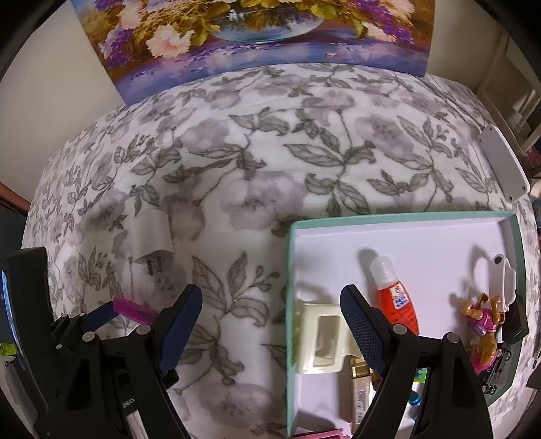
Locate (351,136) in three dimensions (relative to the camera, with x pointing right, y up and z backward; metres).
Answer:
(0.088, 0.103, -0.194)

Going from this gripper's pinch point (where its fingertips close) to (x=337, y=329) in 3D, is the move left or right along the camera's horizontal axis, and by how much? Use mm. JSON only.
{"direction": "right", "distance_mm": 45}

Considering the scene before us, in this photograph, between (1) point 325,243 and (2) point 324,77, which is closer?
(1) point 325,243

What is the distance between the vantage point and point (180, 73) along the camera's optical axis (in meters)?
0.257

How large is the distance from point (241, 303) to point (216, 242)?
0.191 ft

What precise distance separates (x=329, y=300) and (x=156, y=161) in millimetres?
239

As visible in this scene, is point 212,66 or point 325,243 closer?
point 325,243

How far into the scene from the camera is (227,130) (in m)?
0.211

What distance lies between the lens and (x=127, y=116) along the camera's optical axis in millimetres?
282

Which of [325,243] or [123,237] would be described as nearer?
[325,243]

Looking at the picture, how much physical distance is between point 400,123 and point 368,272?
0.617 ft

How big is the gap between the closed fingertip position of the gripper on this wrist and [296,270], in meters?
0.040

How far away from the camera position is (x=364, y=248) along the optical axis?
16.0 cm

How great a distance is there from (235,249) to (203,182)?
0.080 meters

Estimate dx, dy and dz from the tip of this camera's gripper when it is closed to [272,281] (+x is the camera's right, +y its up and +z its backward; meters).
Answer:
(0.001, -0.004, -0.037)

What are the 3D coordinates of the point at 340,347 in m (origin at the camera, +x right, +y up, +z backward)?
(0.048, -0.079, -0.120)

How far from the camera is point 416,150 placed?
180 mm

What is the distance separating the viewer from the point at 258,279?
0.168 metres

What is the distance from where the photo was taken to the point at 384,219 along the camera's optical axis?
14.2cm

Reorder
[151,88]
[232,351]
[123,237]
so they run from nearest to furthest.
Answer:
[232,351] → [123,237] → [151,88]

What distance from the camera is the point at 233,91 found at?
0.242 metres

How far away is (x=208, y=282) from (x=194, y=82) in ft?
1.065

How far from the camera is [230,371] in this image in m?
0.148

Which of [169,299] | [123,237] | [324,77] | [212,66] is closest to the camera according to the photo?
[169,299]

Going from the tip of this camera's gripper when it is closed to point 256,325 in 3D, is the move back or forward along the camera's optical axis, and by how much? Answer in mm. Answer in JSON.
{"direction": "forward", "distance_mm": 28}

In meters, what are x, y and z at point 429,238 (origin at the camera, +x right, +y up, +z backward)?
(0.149, -0.006, -0.151)

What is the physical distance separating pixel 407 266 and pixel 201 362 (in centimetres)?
20.0
